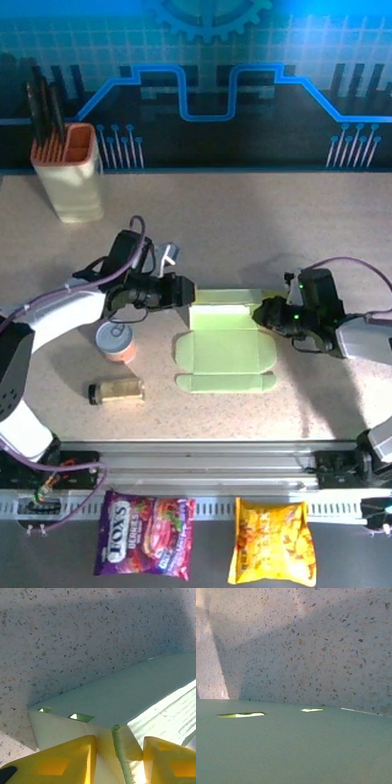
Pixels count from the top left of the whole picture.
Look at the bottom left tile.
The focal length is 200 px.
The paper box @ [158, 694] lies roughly 1.5 inches from the fingertips.
